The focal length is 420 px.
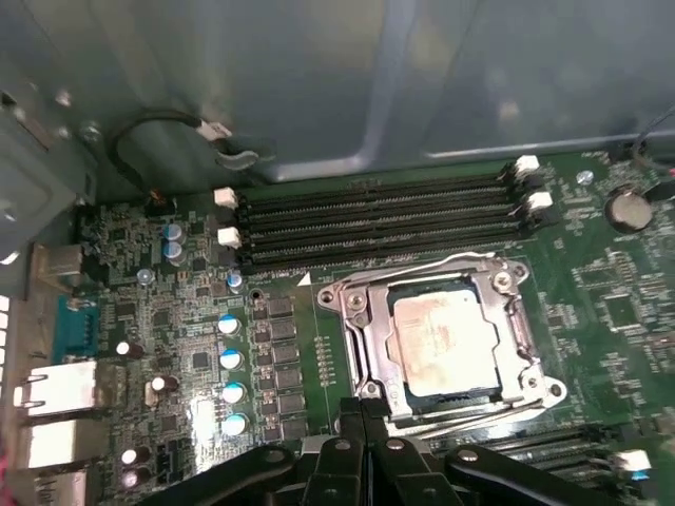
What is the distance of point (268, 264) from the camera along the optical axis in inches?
7.72

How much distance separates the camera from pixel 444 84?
0.17 m

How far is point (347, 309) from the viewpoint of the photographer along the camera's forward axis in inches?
7.39

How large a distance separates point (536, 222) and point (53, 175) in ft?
0.66

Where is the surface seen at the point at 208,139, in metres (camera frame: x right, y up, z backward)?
(-0.053, 0.050, -0.176)

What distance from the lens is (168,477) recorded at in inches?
6.25

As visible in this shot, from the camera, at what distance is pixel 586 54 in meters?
0.16

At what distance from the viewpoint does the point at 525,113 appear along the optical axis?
0.19 metres

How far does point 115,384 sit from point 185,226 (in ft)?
0.25

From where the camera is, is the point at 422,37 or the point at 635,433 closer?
the point at 422,37

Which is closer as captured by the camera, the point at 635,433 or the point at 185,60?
the point at 185,60

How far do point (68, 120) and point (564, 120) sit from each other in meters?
0.22

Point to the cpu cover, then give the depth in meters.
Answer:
[357, 335], 0.185 meters

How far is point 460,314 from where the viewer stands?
18.6cm

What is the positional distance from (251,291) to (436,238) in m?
0.09

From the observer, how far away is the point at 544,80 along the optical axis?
17.3 cm

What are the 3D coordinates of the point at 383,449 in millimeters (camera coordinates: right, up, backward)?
(13, -52, -113)

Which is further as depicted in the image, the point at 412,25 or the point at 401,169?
the point at 401,169
